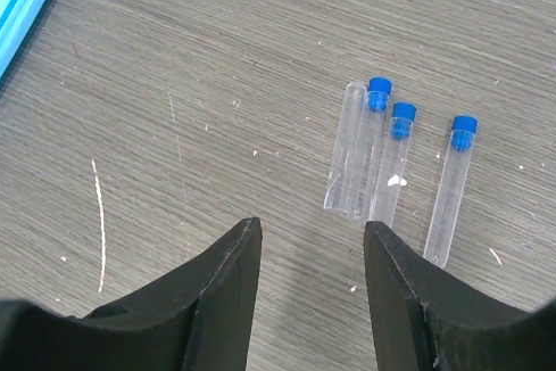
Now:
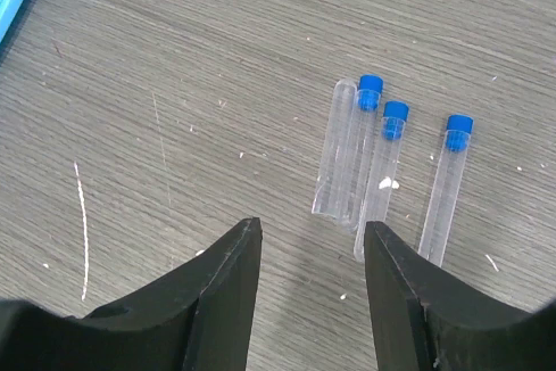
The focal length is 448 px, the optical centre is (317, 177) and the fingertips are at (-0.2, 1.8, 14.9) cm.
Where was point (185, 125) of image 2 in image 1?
[201, 124]
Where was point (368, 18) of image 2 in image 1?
[377, 24]
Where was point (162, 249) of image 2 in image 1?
[177, 243]
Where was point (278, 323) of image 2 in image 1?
[289, 314]
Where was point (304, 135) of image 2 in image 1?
[315, 134]
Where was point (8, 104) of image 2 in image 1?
[27, 102]
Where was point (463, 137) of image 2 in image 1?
[468, 136]
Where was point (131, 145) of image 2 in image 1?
[147, 142]
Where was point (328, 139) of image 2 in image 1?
[338, 138]
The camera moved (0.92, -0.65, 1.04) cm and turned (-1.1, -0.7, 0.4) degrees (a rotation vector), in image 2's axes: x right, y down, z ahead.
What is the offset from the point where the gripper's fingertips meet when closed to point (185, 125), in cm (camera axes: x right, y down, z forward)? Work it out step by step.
Match in image 1: (201, 124)
Lens distortion: small
With the camera's turn undone = (201, 124) rotated by (1.1, 0.7, -0.4) degrees = (206, 116)
Disparity in x = 206 − 185 = 21 px
Pixels from centre = 206 − 317 = -111 px
Depth = (focal length × move right − pixels from centre × move ahead) ÷ disparity = (448 × 0.92 − (-111) × 1.04) ÷ 21 = (412.16 − (-115.44)) ÷ 21 = 527.6 ÷ 21 = 25.1 cm
Right of the camera = (x − centre x) × depth ÷ focal length = (185 − 317) × 25.1 ÷ 448 = -7.4 cm
Down from the camera = (y − centre y) × depth ÷ focal length = (125 − 177) × 25.1 ÷ 448 = -2.9 cm
Offset = (right, down, depth) − fingertips = (-7.4, -2.9, 25.1) − (-0.2, 1.8, 14.9) = (-7.2, -4.7, 10.2) cm
Is that point where the fingertips would close? no
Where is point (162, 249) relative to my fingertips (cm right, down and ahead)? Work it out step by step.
Match in image 1: (177, 243)
Lens distortion: small
With the camera's turn undone = (177, 243) rotated by (1.1, 0.7, -0.4) degrees = (184, 235)
Disparity in x = 184 − 162 = 22 px
Pixels from centre = 184 − 317 = -133 px
Depth = (focal length × move right − pixels from centre × move ahead) ÷ disparity = (448 × 0.92 − (-133) × 1.04) ÷ 22 = (412.16 − (-138.32)) ÷ 22 = 550.48 ÷ 22 = 25.0 cm
Right of the camera = (x − centre x) × depth ÷ focal length = (162 − 317) × 25.0 ÷ 448 = -8.6 cm
Down from the camera = (y − centre y) × depth ÷ focal length = (249 − 177) × 25.0 ÷ 448 = 4.0 cm
Offset = (right, down, depth) − fingertips = (-8.6, 4.0, 25.0) − (-0.2, 1.8, 14.9) = (-8.4, 2.2, 10.1) cm
Is that point where the fingertips would close? no
